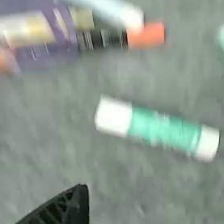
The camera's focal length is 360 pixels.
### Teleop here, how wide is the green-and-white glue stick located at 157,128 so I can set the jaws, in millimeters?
23mm

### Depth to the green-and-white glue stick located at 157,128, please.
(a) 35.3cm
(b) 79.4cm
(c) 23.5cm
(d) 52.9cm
c

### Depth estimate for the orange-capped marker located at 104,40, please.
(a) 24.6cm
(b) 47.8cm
a

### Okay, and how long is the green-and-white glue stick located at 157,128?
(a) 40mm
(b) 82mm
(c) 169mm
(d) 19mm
b

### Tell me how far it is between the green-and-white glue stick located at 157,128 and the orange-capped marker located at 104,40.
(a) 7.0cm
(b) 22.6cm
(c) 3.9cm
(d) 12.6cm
a

